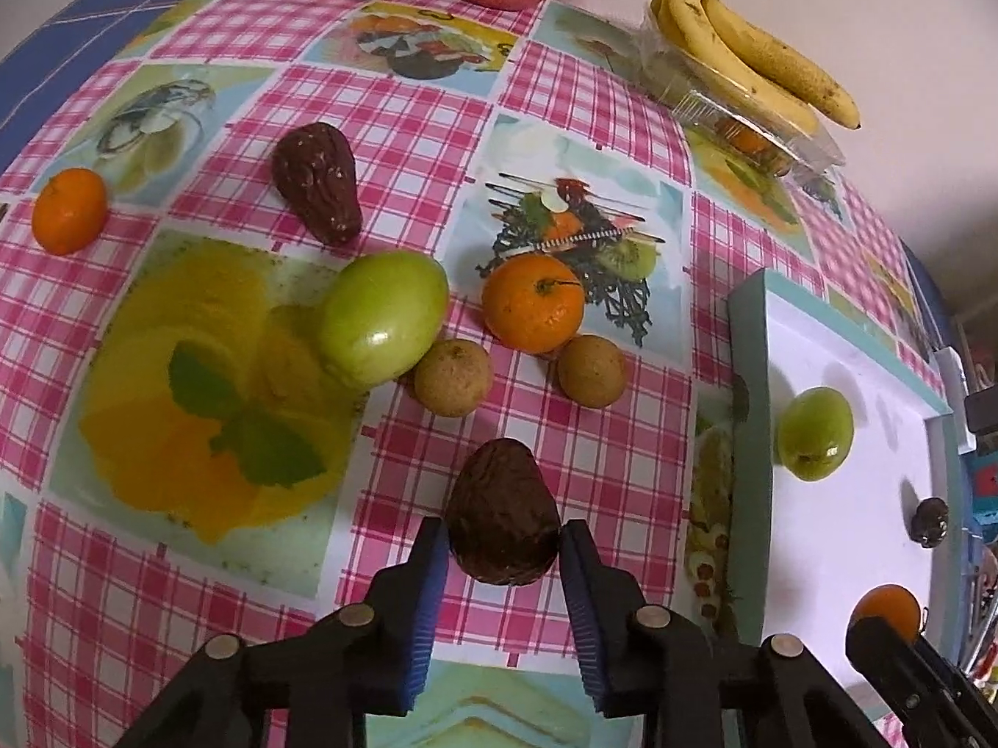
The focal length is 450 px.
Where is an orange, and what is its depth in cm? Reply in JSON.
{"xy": [533, 300], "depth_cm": 14.6}
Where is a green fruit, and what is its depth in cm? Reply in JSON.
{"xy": [815, 429], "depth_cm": 16.3}
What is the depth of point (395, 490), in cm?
14.2
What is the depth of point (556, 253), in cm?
18.9
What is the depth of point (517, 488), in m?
0.126
